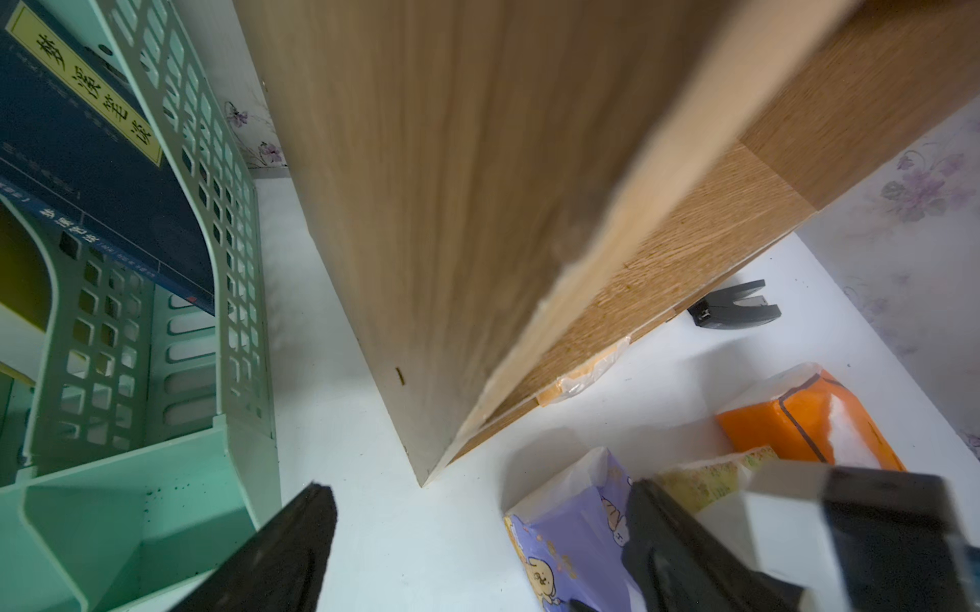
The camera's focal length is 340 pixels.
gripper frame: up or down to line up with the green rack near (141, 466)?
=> down
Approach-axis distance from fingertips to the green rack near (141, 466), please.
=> 0.071 meters
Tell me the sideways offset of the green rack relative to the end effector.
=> left: 0.195 meters
